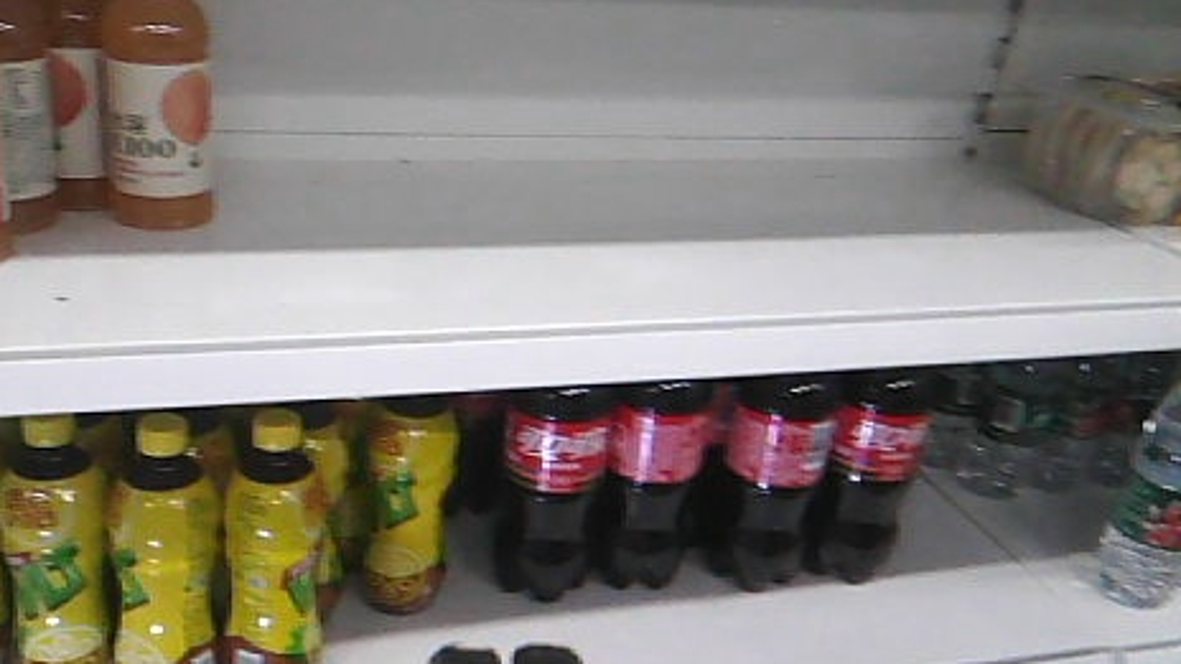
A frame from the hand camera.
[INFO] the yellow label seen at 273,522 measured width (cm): 5.2
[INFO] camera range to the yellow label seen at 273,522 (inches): 30.8
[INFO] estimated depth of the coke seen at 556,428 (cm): 90.9
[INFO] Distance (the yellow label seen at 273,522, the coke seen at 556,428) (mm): 227
